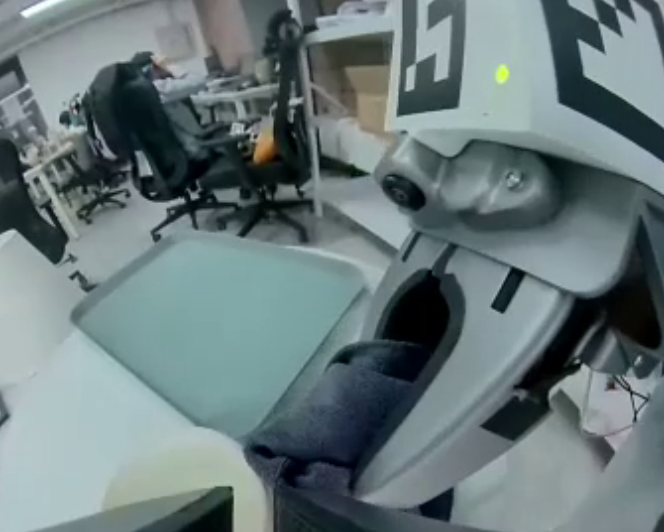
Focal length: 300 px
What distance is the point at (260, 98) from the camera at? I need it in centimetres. 263.7 centimetres
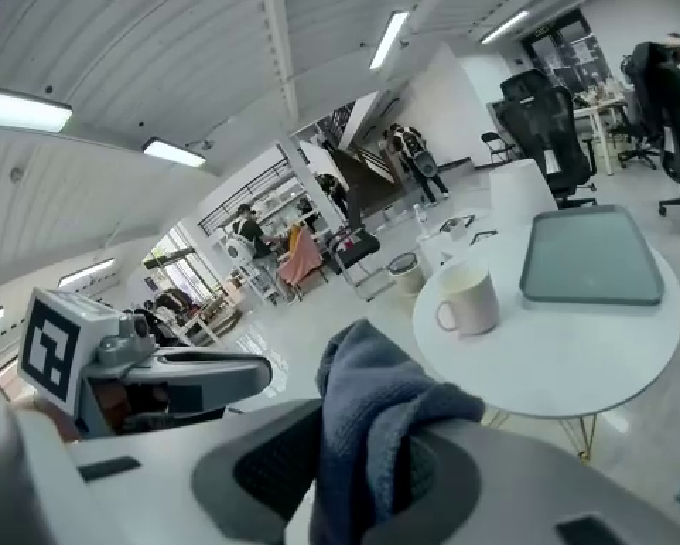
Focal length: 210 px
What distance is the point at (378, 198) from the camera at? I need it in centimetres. 565.7 centimetres
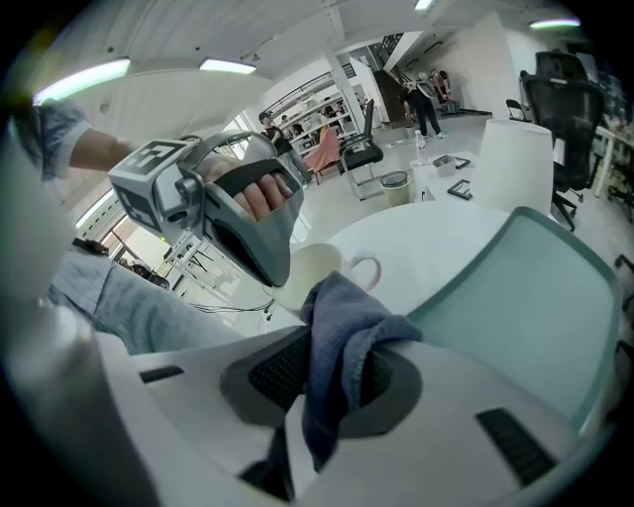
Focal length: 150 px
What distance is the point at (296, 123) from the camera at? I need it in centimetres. 278.2 centimetres
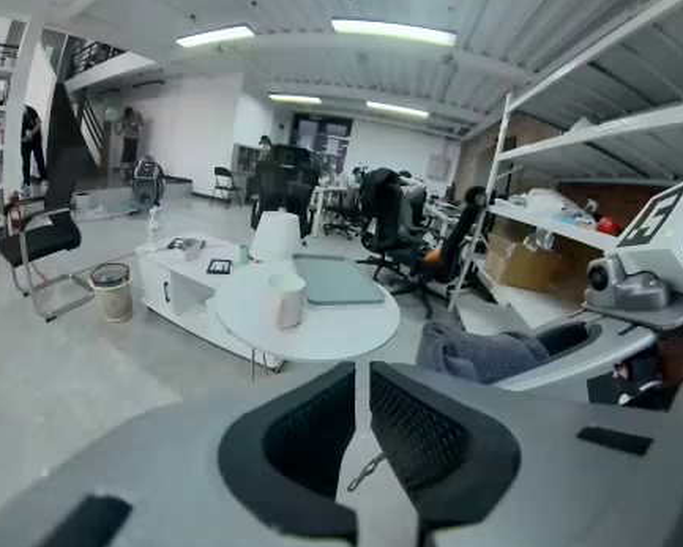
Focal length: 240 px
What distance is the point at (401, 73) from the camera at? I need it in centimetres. 297.0 centimetres
